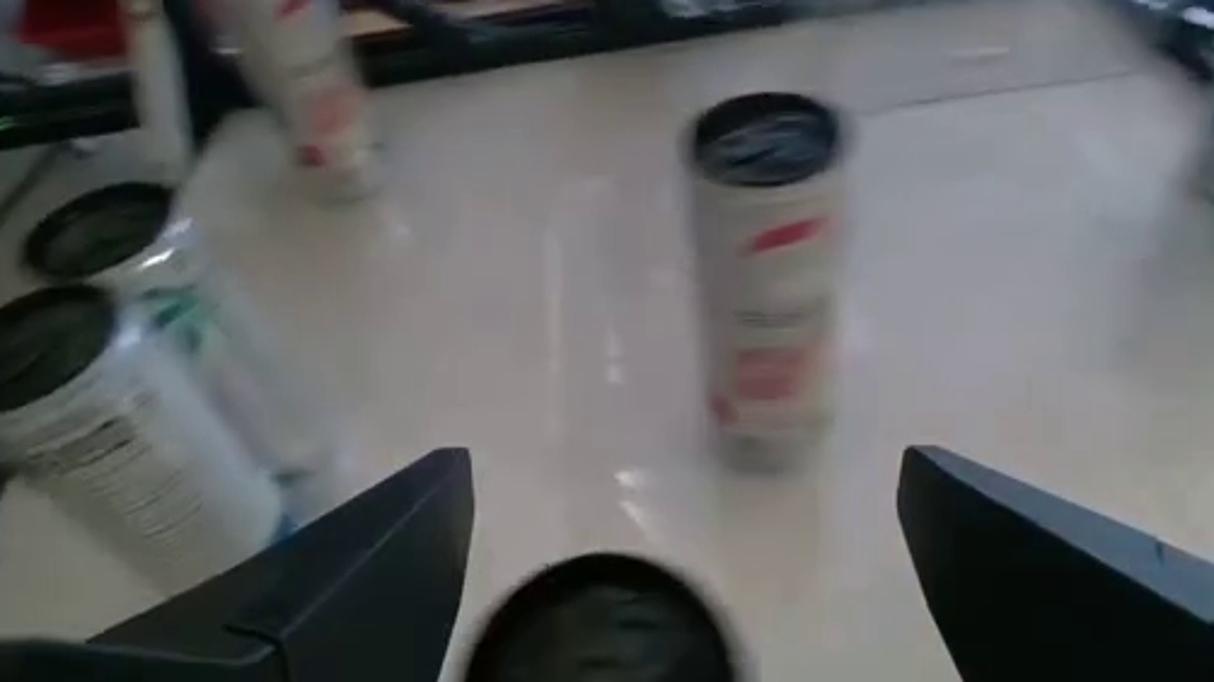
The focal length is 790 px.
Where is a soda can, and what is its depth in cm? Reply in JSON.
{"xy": [114, 243], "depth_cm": 27.1}
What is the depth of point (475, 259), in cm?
48.8
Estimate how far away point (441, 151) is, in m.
0.584
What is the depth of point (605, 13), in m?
0.639
